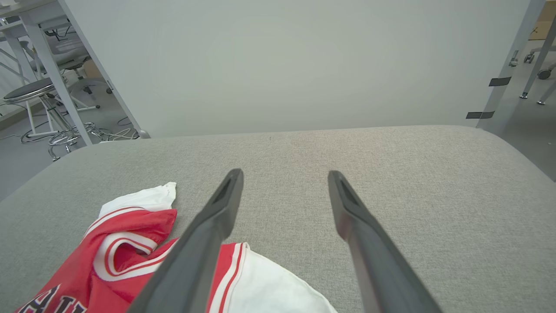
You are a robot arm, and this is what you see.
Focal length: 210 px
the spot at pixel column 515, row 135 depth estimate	1044 mm
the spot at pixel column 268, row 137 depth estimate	479 mm
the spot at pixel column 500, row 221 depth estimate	249 mm
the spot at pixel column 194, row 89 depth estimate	697 mm
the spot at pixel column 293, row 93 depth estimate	633 mm
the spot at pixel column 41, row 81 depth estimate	1150 mm
